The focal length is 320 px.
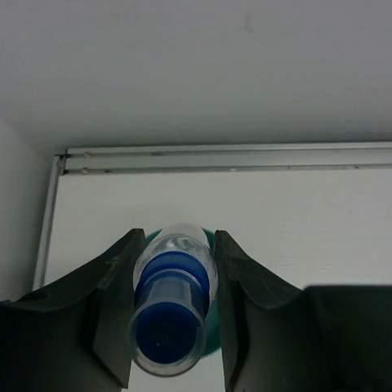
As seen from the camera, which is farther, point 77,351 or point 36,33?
point 36,33

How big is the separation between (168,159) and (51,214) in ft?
0.687

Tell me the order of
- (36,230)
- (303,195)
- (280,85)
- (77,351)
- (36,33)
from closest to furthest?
(77,351) → (36,33) → (280,85) → (303,195) → (36,230)

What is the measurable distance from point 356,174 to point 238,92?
22.7 cm

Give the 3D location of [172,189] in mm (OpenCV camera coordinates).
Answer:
(-38, -11, 501)

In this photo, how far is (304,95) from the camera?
456 mm

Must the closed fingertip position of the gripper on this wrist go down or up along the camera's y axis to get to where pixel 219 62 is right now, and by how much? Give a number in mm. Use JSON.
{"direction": "up", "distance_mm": 184}

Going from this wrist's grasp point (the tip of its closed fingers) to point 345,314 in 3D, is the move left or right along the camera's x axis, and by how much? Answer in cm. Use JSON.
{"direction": "right", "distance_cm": 2.4}

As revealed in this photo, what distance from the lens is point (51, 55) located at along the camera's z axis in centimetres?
38.3

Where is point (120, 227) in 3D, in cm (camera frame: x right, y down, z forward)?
(-11.4, 4.8, 48.1)

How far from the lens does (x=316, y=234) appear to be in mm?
469

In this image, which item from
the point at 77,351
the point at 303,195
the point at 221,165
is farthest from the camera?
the point at 221,165

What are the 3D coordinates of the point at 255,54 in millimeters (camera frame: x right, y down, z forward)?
(72, -171, 386)

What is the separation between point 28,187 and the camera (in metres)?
0.564

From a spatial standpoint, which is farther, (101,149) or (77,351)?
(101,149)

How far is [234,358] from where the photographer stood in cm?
7.6

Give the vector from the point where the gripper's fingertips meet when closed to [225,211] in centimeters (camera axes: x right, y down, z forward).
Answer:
(5.3, 0.5, 33.6)

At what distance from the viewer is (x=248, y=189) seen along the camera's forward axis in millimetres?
497

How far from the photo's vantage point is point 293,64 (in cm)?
40.3

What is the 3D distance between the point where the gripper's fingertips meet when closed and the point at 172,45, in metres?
0.297

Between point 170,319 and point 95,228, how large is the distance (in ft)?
1.390

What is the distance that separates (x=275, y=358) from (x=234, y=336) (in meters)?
0.023

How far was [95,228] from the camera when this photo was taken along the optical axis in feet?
1.580

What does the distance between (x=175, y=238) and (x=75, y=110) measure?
1.370ft

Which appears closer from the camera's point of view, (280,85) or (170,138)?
(280,85)

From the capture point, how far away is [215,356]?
1.362ft

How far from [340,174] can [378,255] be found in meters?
0.133
